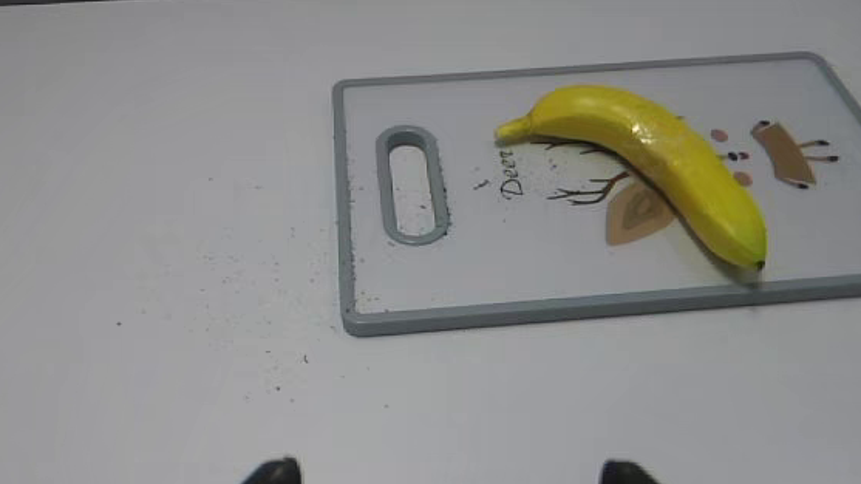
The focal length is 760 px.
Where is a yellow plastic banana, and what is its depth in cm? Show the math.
Location: (611, 118)
Edges: (537, 102), (762, 219)
Apparent size = sqrt((762 - 537)^2 + (219 - 102)^2) = 254 px
Actual size: about 16.2 cm
Distance = focal length * actual size / apparent size = 760 * 16.2 / 254 = 48.5 cm
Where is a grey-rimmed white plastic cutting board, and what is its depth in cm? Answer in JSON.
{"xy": [521, 257], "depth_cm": 45.1}
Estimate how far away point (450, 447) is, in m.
0.378
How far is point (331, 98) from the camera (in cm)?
55.6
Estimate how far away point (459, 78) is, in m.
0.563
